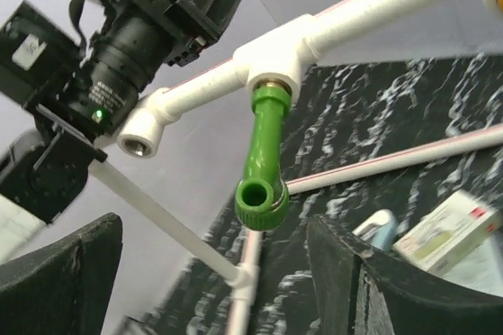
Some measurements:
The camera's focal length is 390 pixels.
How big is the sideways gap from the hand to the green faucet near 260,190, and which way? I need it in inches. right 0.9in
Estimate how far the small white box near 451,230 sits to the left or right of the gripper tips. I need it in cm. right 27.6cm
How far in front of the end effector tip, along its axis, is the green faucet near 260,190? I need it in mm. about 49mm
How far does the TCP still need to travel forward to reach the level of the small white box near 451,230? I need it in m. about 0.167m
